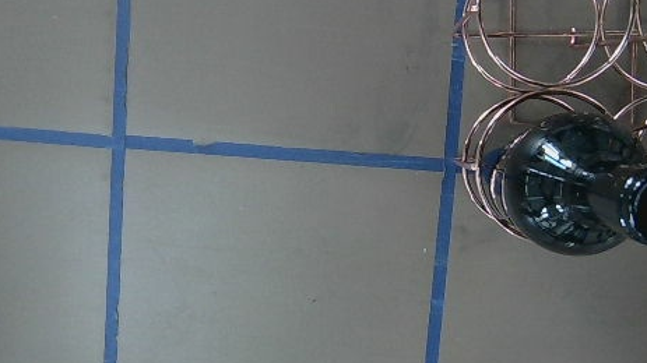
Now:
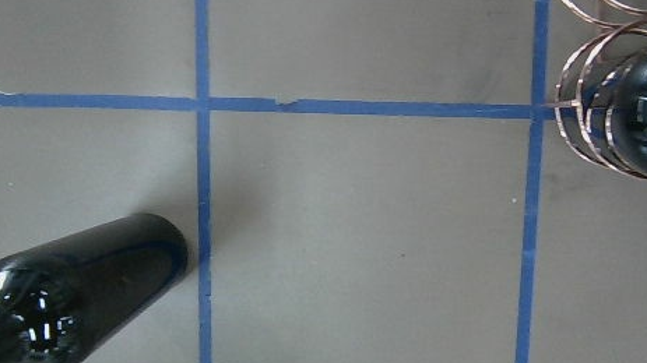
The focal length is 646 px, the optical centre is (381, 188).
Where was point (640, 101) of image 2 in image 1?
[528, 172]
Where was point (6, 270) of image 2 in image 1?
out of view
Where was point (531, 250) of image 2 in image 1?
[440, 300]
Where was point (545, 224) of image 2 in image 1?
[454, 274]
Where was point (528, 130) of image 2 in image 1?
[441, 182]
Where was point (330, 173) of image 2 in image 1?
[245, 216]
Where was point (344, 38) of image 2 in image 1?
[264, 84]
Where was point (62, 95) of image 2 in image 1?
out of view
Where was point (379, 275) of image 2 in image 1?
[290, 320]
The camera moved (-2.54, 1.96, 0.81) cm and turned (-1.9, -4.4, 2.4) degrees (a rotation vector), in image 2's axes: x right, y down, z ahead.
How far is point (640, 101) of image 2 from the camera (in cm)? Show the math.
Match in image 1: (528, 172)
Lens distortion: small
Without the rotation = (528, 172) rotated by (1.9, 4.4, -2.4) degrees = (580, 143)
Disparity in x = 580 - 640 = -60 px
Pixels from centre = 580 - 381 = 199 px
Depth = (focal length × move right - pixels from centre × move ahead) / disparity = (646 × (-2.54) - 199 × 0.81) / (-60) = (-1640.84 - 161.19) / (-60) = -1802.03 / (-60) = 30.0 cm
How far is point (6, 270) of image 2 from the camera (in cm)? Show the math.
Match in image 1: out of view, so can't triangulate
Depth ≈ 34.6 cm
